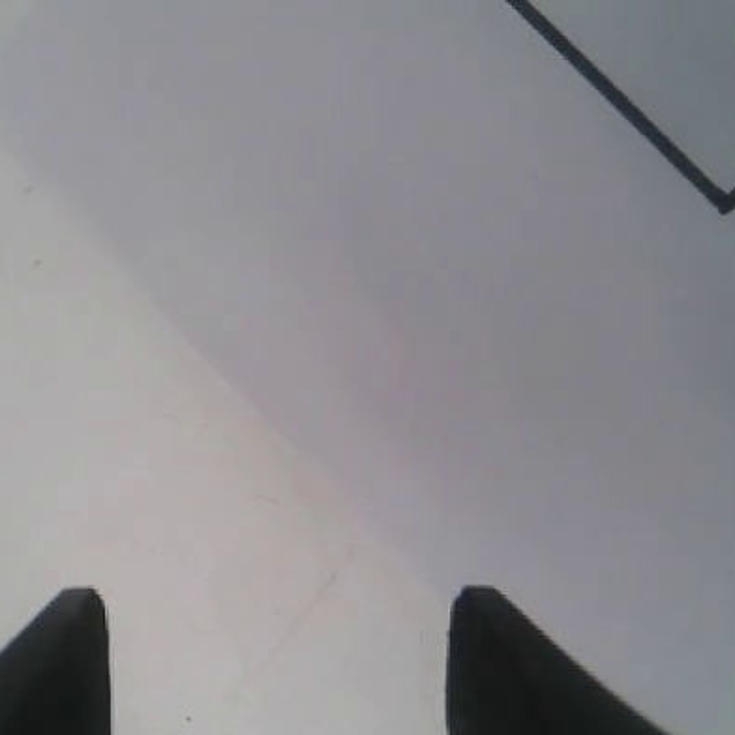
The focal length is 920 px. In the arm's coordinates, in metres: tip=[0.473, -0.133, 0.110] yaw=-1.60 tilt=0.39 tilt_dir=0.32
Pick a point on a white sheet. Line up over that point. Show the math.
White sheet: at (514, 375)
Spot straight below the gripper: (323, 556)
Offset right in the image ≈ 0.040 m
Offset up in the image ≈ 0.039 m
Image right, in the arm's axes = (cos(yaw), sin(yaw)) = (cos(-1.60), sin(-1.60)) = (-0.029, -1.000)
Image up, in the arm's axes = (-sin(yaw), cos(yaw)) = (1.000, -0.029)
Move = offset right × image right + offset up × image up = 0.040 × (-0.029, -1.000) + 0.039 × (1.000, -0.029) = (0.038, -0.041) m
Target = tip + move = (0.473, -0.133) + (0.038, -0.041) = (0.511, -0.174) m
Length of the move = √(0.038² + (-0.041)²) = 0.056 m
Already lined up (within 0.02 m)? 0.056 ≥ 0.02, so no
